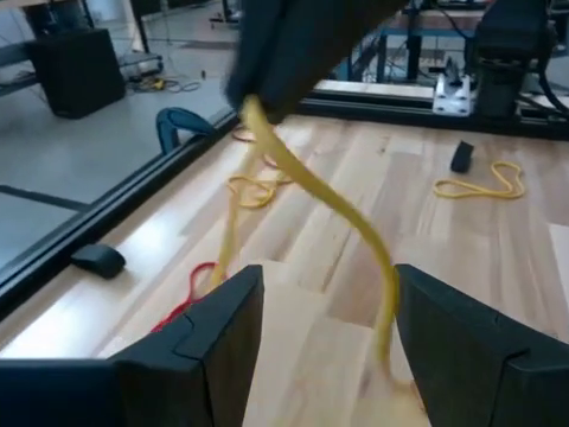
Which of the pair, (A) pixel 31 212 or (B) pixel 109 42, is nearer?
(A) pixel 31 212

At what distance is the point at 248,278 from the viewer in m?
0.094

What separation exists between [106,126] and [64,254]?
117.15 inches

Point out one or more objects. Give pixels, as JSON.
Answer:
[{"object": "band", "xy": [336, 204]}]

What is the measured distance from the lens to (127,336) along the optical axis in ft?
0.932

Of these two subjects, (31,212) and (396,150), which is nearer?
(396,150)

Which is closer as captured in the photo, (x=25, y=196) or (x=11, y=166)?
(x=25, y=196)

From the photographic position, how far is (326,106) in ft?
1.971

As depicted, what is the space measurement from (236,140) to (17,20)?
3963 millimetres

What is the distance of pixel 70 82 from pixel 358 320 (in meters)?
3.407

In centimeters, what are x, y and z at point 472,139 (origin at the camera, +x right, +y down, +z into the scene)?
(25.5, -10.0, 51.1)

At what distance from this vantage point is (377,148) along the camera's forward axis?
50.7cm

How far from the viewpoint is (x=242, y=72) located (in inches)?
2.98

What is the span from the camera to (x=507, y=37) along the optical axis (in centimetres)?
44.5

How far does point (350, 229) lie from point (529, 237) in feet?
0.534

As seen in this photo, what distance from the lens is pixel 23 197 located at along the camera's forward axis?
7.214 feet

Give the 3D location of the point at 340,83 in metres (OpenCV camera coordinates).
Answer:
(0.108, -0.249, 0.734)

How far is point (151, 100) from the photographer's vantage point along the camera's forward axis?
342.2 centimetres
